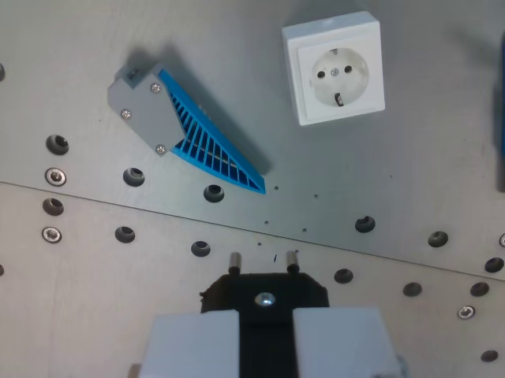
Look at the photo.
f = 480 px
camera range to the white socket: 330 millimetres
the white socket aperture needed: 62 millimetres
